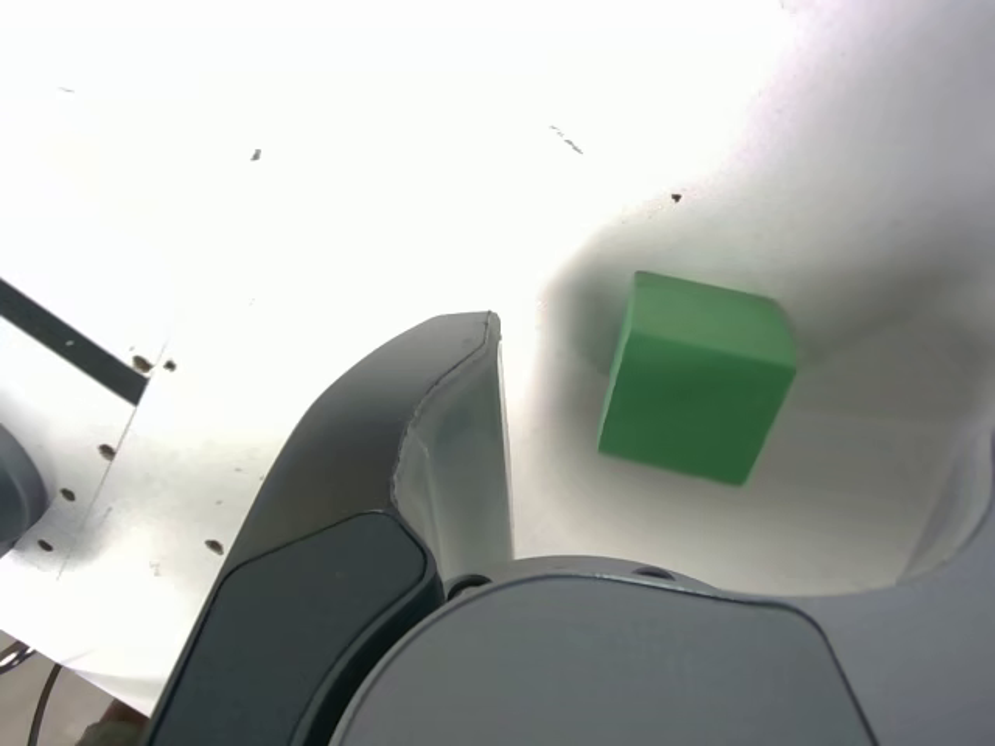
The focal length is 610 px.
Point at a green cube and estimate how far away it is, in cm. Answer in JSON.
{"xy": [703, 369], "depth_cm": 14.4}
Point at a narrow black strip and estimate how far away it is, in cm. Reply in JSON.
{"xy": [122, 387], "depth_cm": 25.6}
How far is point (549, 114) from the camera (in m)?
0.16
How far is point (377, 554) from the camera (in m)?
0.07
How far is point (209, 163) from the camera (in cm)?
19.2
